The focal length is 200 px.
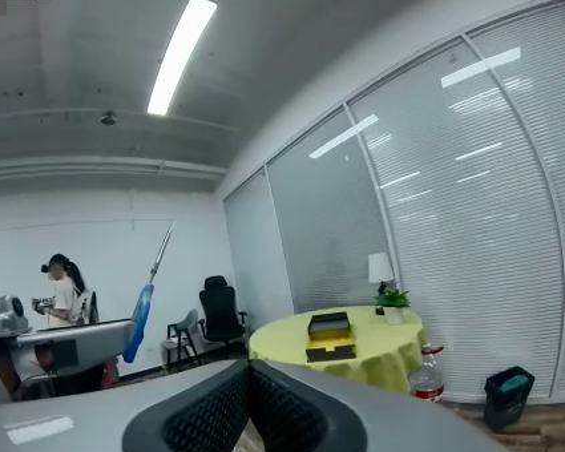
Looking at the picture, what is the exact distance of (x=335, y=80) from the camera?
1.697m

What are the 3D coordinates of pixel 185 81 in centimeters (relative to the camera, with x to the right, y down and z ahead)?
(-116.8, -191.6, 216.9)

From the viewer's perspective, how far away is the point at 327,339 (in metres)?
0.881

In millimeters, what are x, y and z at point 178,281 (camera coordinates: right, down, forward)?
(-1436, 750, 2474)

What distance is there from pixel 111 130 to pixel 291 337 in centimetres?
332.0

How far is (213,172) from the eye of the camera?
2.857 metres

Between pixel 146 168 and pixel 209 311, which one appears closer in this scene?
pixel 146 168

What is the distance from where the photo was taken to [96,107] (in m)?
1.837

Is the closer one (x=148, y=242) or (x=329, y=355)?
(x=329, y=355)

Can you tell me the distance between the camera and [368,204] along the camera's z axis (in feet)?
5.057

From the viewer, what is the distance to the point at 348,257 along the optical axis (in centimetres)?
164.1

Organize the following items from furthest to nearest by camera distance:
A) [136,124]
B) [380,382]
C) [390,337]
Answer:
1. [136,124]
2. [390,337]
3. [380,382]

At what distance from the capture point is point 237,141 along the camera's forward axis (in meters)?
2.810

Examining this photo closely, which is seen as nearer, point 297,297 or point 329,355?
point 329,355

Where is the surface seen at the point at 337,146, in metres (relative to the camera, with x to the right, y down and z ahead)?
(0.483, -0.694, 1.738)

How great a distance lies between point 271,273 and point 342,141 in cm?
154.8

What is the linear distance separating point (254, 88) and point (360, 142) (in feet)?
6.006

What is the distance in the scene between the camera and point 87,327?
0.101 metres

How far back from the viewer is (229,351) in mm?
2420

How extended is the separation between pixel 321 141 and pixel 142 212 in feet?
8.038

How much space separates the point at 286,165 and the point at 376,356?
1.922m

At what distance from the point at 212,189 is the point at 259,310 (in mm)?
2135

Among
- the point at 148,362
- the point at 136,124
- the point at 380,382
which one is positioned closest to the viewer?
the point at 380,382
